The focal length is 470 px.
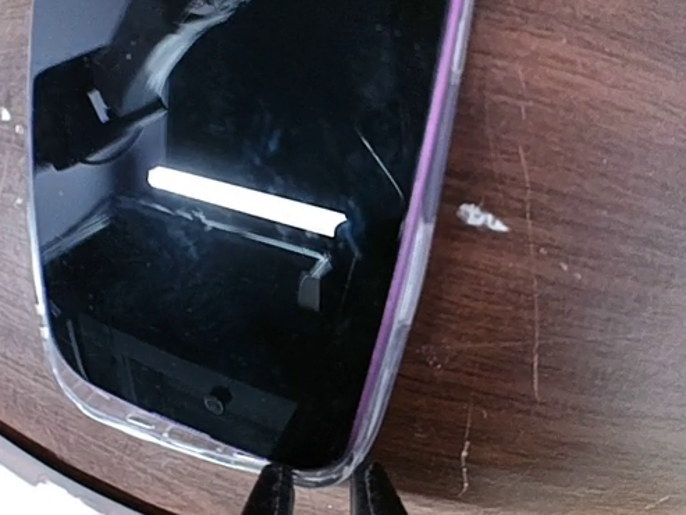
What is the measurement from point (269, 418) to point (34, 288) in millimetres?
67

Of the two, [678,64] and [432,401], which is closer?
[678,64]

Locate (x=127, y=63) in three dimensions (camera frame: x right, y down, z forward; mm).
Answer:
(-39, -35, 75)

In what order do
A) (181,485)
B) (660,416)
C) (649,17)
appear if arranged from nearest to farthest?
(649,17) → (660,416) → (181,485)

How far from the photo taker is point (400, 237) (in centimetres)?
7.9

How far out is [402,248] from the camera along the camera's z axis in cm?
7.9

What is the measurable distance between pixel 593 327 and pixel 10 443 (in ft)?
0.565

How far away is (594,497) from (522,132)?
0.297ft

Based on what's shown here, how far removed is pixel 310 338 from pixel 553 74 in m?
0.062

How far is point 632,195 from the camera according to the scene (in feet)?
0.239

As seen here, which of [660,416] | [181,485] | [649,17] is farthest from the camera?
[181,485]

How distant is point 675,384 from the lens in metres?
0.083

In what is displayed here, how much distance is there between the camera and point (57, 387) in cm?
11.1

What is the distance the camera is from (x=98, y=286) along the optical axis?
0.292ft

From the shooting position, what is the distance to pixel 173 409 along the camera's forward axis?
9.6 cm

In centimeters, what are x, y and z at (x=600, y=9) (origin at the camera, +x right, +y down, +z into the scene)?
(4.4, -4.0, 6.3)

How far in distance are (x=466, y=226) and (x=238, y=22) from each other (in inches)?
2.03

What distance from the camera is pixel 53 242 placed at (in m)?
0.089

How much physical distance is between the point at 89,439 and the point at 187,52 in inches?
4.25

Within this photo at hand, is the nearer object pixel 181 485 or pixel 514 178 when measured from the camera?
pixel 514 178

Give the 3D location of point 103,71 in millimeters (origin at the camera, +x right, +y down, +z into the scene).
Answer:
(-45, -35, 76)

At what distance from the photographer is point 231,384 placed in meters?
0.090
